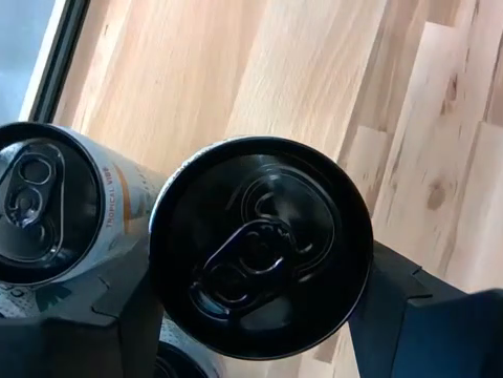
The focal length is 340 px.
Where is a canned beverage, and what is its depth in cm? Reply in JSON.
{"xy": [51, 198], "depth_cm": 10.9}
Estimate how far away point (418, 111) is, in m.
0.402
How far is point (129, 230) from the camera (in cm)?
13.3
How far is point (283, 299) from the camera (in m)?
0.088
